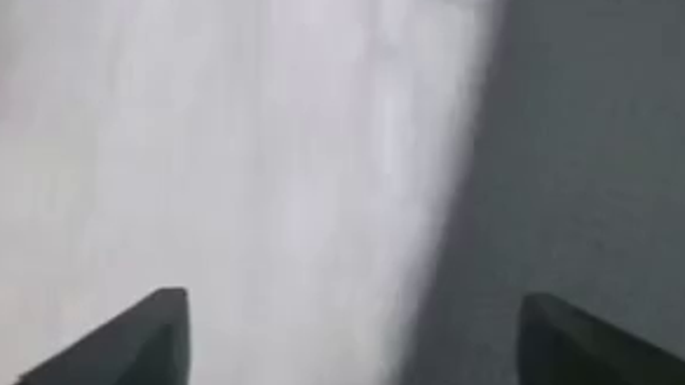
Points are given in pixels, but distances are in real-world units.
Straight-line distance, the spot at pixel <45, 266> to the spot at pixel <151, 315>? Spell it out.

Nine centimetres.

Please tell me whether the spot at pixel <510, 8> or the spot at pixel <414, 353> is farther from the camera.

The spot at pixel <510, 8>.

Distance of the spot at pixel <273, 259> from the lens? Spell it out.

Seventeen centimetres.

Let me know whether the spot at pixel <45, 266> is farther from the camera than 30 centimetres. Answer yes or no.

No.

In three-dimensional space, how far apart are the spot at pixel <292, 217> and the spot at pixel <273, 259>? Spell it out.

One centimetre.

